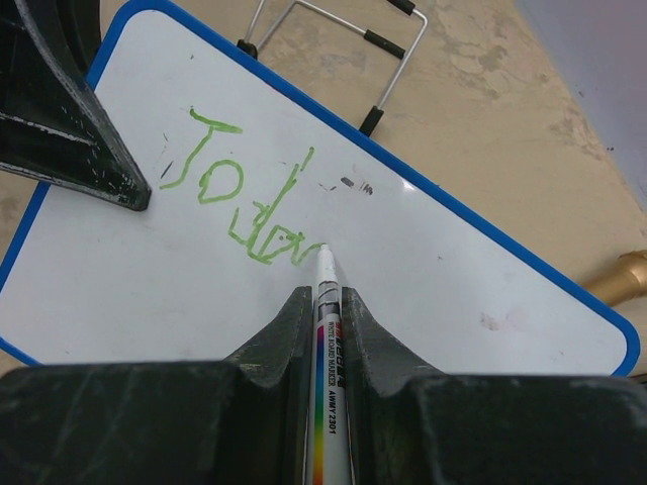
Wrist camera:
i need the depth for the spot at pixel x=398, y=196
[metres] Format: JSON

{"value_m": 0.184}

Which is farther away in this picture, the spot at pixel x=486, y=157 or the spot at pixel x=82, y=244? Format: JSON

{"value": "spot at pixel x=486, y=157"}

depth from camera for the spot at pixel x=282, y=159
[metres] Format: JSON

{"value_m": 0.185}

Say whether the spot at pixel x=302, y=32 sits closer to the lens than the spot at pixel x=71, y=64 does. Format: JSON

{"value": false}

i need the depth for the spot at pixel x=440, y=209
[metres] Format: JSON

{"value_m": 0.185}

